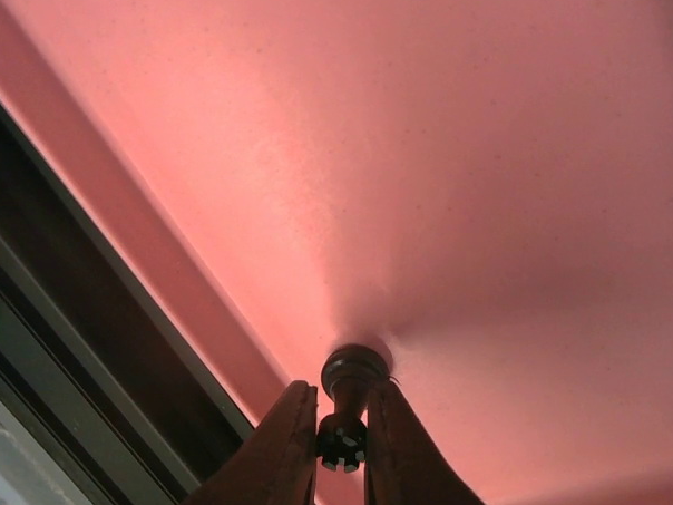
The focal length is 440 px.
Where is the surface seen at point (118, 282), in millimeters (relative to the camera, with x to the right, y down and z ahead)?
(-76, 10, 152)

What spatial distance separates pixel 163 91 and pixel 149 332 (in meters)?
0.091

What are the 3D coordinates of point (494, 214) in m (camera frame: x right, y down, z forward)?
(0.033, -0.008, 0.091)

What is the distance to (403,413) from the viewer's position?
0.075 m

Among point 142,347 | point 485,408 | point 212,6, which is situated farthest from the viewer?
point 142,347

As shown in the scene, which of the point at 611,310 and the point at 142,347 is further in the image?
the point at 142,347

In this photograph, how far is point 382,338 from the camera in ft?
0.359

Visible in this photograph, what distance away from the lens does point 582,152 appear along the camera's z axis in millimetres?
83

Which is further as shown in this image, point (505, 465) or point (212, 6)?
point (505, 465)

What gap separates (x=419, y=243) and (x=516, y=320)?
0.094 ft

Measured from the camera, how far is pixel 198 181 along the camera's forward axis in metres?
0.105

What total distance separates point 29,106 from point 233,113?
4.5 cm

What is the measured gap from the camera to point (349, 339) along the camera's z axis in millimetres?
112

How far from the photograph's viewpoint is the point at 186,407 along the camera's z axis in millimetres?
156

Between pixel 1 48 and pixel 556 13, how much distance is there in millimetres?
114

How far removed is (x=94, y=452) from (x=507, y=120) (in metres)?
0.178

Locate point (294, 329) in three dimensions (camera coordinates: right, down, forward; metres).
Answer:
(-0.011, 0.020, 0.115)

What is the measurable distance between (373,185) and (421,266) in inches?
0.85

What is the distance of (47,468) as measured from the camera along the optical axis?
173 millimetres

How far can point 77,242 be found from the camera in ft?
0.482

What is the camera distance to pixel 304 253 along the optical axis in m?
0.105

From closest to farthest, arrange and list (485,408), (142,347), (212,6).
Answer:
1. (212,6)
2. (485,408)
3. (142,347)
